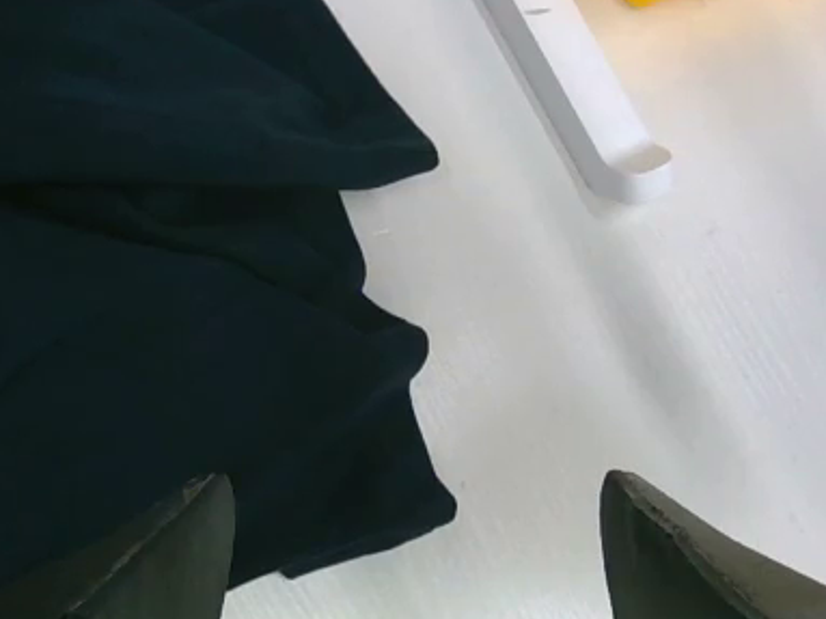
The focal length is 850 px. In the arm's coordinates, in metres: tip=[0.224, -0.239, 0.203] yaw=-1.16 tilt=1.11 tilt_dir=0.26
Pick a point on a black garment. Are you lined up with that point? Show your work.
Black garment: at (35, 266)
Spot straight below the gripper: (288, 537)
Gap right in the image ≈ -0.089 m
Gap up in the image ≈ 0.084 m
Image right, in the arm's axes = (cos(yaw), sin(yaw)) = (cos(-1.16), sin(-1.16)) = (0.399, -0.917)
Image up, in the arm's axes = (-sin(yaw), cos(yaw)) = (0.917, 0.399)
Move = gap right · image right + gap up · image up = -0.089 · (0.399, -0.917) + 0.084 · (0.917, 0.399) = (0.042, 0.115) m
New position = tip + move = (0.224, -0.239) + (0.042, 0.115) = (0.266, -0.124) m
Distance to move = √(0.042² + 0.115²) = 0.122 m
Lined up (within 0.02 m)? 0.122 ≥ 0.02, so no
